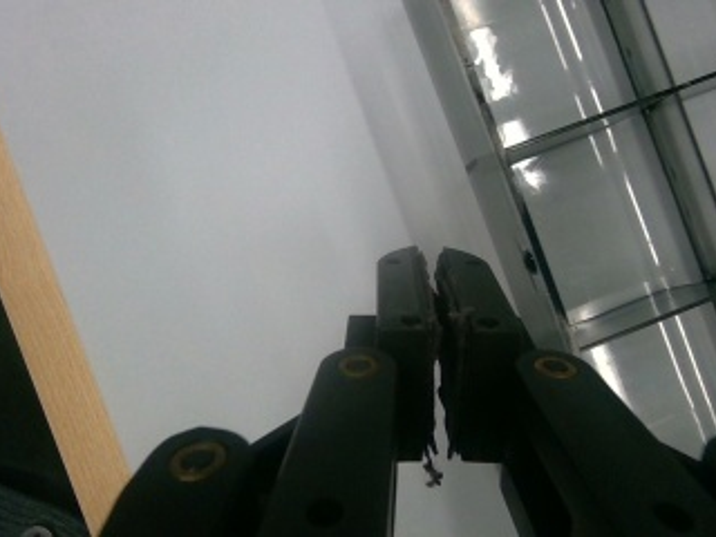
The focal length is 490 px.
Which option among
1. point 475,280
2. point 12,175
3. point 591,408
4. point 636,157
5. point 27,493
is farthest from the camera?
point 27,493

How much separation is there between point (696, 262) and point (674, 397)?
0.045 m

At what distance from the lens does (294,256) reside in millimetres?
157

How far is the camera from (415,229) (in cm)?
15.8

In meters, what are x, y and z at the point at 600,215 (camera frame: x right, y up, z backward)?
(0.080, 0.017, -0.155)

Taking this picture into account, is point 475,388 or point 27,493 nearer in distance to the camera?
point 475,388

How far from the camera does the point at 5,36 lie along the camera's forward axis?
0.516 feet

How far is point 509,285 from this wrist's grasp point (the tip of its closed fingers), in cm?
5.7

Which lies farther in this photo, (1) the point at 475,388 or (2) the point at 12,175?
(2) the point at 12,175

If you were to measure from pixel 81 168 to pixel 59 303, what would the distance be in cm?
5.1

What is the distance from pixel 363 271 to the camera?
0.158 metres

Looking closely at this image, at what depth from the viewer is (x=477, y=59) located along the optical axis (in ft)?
0.513

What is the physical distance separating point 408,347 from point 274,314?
86mm

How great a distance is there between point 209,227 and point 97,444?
9.0 cm

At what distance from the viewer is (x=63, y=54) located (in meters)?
0.157

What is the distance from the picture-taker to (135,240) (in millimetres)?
157

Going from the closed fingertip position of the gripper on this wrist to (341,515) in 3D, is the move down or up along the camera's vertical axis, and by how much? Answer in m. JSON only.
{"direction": "down", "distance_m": 0.018}

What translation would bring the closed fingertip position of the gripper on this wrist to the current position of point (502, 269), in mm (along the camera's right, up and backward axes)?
(33, 6, -44)

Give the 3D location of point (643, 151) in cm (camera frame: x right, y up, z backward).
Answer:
(9.2, 3.8, -15.2)

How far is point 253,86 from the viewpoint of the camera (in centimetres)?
15.8

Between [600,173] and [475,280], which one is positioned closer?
[475,280]

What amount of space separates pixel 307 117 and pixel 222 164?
0.102ft

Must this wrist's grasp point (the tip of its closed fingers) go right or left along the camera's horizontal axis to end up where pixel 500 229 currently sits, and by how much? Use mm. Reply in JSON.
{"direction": "right", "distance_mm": 30}

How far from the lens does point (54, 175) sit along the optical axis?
15.7 cm

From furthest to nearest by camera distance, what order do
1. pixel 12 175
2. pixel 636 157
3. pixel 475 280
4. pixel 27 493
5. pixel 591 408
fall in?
pixel 27 493 → pixel 12 175 → pixel 636 157 → pixel 475 280 → pixel 591 408

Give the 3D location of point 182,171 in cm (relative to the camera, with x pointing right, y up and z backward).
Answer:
(-5.6, 3.1, -15.8)

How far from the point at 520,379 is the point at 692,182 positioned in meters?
0.109
